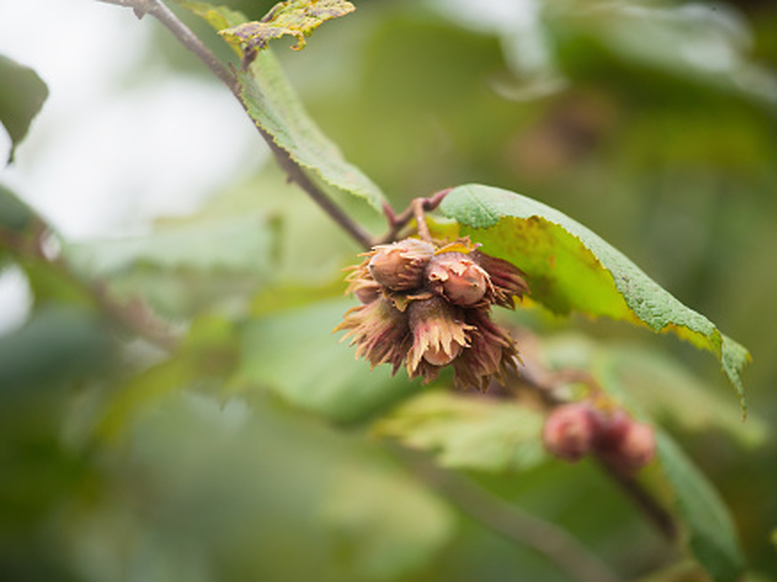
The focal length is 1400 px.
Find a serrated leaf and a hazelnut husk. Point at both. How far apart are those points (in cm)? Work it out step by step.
Serrated leaf: pixel (582, 271), depth ≈ 42.5 cm
Hazelnut husk: pixel (434, 310), depth ≈ 38.5 cm
Offset in the image plane ≈ 4.6 cm
Depth offset = 42.5 − 38.5 = 4.0 cm
Distance = √(offset in the image plane² + depth offset²) = √(4.6² + 4.0²) = 6.1 cm
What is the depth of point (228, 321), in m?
0.616
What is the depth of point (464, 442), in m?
0.553
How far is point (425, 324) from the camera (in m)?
0.383
